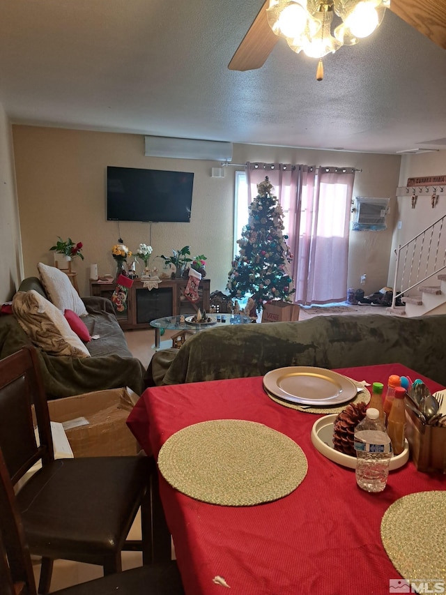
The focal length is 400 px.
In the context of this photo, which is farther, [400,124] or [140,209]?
[140,209]

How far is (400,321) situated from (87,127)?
4.24 metres

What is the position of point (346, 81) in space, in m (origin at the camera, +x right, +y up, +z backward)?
(0.89, 1.55, -2.88)

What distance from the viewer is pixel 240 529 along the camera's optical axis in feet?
2.39

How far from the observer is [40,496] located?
47.2 inches

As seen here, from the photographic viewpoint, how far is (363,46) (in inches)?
89.8

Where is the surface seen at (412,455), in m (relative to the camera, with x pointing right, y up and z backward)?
(0.44, -0.37, -0.93)

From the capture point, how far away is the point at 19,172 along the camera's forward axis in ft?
15.5

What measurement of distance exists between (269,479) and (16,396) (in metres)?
0.80

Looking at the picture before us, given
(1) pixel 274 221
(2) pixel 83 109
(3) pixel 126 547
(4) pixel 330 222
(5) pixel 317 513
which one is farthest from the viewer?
(4) pixel 330 222

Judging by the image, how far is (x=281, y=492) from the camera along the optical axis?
82 centimetres

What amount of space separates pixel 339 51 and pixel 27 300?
7.64 feet

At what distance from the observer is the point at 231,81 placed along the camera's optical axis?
114 inches

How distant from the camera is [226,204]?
5.76 meters

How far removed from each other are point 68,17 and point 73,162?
9.99 ft

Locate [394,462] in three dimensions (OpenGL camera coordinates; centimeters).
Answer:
(38, -37, -89)

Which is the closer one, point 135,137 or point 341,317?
point 341,317

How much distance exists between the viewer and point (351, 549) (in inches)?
27.1

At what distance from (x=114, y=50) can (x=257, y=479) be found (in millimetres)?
2545

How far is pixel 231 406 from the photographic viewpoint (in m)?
1.21

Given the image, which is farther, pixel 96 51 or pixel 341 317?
pixel 96 51

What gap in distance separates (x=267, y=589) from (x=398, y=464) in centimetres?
44

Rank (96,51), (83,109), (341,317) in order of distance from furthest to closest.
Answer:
(83,109)
(96,51)
(341,317)
